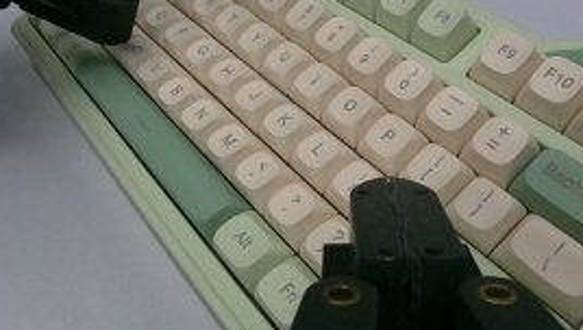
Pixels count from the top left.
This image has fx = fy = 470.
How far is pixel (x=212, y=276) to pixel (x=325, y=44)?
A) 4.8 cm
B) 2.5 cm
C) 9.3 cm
C
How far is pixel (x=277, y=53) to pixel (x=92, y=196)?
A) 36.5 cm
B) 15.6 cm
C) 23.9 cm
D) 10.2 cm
D
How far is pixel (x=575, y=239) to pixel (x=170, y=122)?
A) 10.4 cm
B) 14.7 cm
B
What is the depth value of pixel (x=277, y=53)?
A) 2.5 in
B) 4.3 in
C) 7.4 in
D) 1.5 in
C
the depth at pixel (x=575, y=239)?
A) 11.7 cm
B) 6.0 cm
A
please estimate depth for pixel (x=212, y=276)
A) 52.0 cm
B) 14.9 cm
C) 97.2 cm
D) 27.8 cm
B
